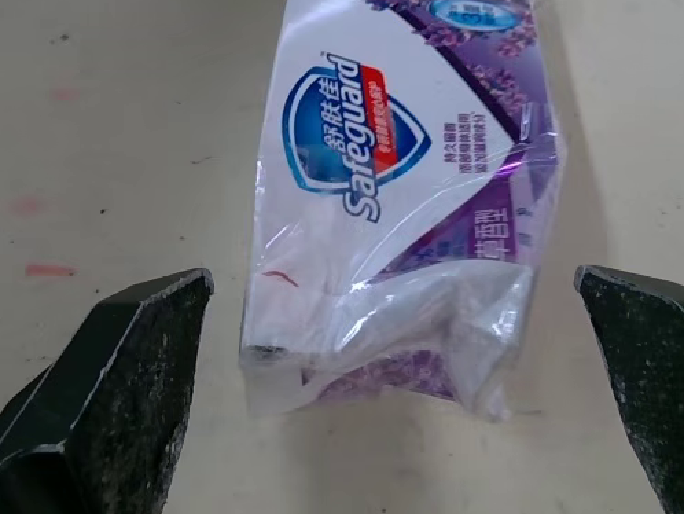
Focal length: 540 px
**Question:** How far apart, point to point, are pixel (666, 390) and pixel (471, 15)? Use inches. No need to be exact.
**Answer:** Straight line: 4 in.

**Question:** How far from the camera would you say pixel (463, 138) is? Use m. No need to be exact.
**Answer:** Somewhere near 0.11 m.

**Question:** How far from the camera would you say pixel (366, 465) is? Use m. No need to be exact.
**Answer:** Roughly 0.12 m from the viewpoint.

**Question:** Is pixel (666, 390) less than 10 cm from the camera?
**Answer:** yes

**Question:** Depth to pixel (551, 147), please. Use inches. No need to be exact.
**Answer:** Roughly 4 in from the viewpoint.

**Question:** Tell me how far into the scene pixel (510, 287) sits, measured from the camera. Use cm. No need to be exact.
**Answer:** About 10 cm.

